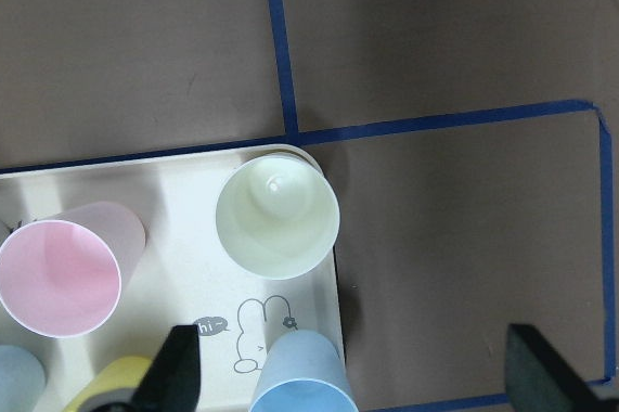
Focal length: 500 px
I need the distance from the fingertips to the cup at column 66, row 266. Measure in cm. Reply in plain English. The straight-line distance between the gripper tips and the cup at column 66, row 266 is 28.3 cm.
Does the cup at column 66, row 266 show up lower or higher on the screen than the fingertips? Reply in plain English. The cup at column 66, row 266 is higher in the photo.
